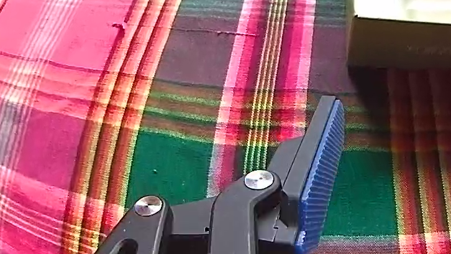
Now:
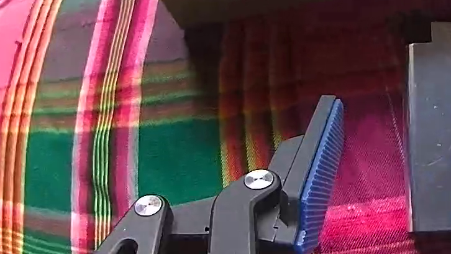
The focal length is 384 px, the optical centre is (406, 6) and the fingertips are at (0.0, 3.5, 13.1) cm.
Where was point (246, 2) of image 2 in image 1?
[422, 59]
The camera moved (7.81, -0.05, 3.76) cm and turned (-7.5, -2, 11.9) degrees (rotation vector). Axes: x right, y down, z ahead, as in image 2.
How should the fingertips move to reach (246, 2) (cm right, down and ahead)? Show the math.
Same point in image 1: (422, 59)
Lens distortion: significant, but it mostly cancels in the depth
With the camera's turn undone = (422, 59) rotated by (7.5, 2, -11.9) degrees = (441, 3)
Disparity in x = 441 - 246 = 195 px
Pixels from centre = 441 - 406 = 35 px
Depth = (focal length * move right - pixels from centre * move ahead) / disparity = (384 * 7.81 - 35 * 3.76) / 195 = (2999.04 - 131.6) / 195 = 2867.44 / 195 = 14.7 cm
Right of the camera: about -6.6 cm
Down from the camera: about -0.2 cm
Offset = (right, down, depth) - fingertips = (-6.6, -0.2, 14.7) - (0.0, 3.5, 13.1) = (-6.6, -3.7, 1.6) cm
Between the fingers? no
